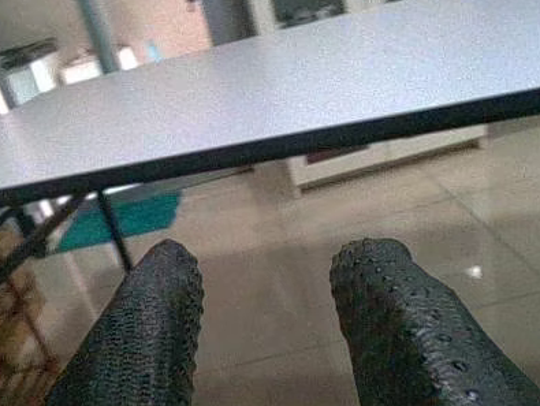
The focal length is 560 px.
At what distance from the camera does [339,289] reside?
0.330ft

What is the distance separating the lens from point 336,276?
0.10 meters

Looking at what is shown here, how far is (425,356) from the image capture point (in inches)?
2.69

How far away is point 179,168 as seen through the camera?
1.766 feet

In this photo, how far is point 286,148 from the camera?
51.0 cm

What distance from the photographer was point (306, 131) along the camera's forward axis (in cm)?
50.0

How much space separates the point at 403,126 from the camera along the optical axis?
48.6cm
